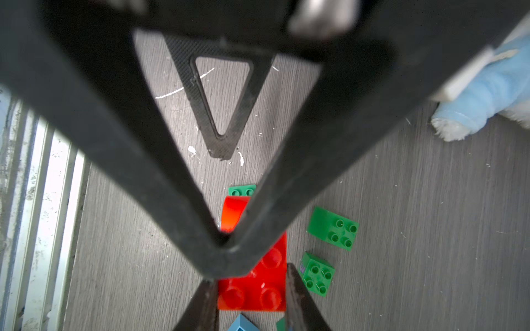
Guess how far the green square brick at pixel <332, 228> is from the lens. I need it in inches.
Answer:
approx. 8.3 inches
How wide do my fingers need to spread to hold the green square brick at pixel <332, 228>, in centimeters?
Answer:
approx. 3.1 centimeters
